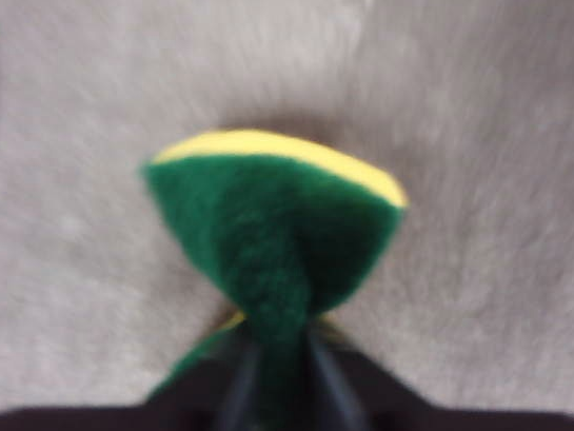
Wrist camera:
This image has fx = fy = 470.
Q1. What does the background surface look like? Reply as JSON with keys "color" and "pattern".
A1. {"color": "greyish", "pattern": "mottled, blurry"}

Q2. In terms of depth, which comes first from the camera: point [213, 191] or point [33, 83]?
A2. Point [213, 191].

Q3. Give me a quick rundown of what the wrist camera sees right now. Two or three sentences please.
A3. A green, soft-looking item with a yellow edge is pinched in the middle at the bottom of the view, so its upper part fans out. Dark gripper parts show along the bottom edge. The background is a plain greyish surface, and the image is blurry.

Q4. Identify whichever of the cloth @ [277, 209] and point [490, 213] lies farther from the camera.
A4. Looks like point [490, 213].

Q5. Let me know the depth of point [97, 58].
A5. 6.3 inches from the camera.

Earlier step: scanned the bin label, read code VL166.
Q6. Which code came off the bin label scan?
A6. The bin label read VL166.

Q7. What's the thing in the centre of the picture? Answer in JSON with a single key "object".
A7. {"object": "green soft-looking piece with a yellow edge, bunched in the middle"}

